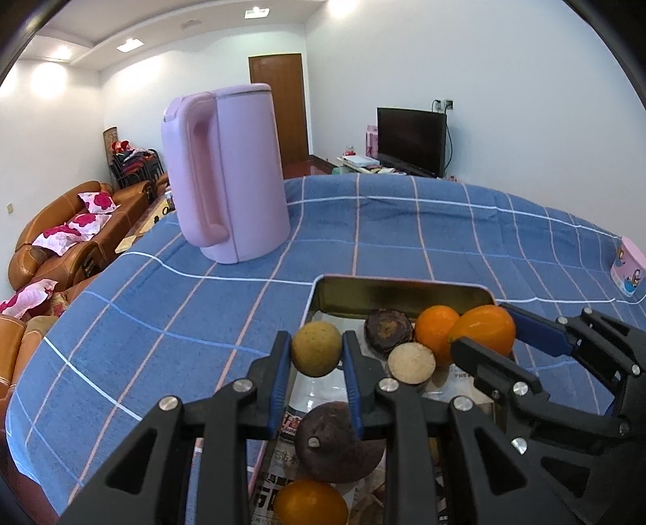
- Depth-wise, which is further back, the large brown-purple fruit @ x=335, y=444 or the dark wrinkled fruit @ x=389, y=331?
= dark wrinkled fruit
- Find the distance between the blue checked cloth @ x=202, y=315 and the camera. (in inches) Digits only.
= 9.0
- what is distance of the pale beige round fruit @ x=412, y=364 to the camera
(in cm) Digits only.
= 14.3
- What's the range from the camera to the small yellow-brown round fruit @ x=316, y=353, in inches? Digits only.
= 4.1
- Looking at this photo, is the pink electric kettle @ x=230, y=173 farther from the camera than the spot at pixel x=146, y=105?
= No.
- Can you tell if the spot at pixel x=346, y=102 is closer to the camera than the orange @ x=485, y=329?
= No.
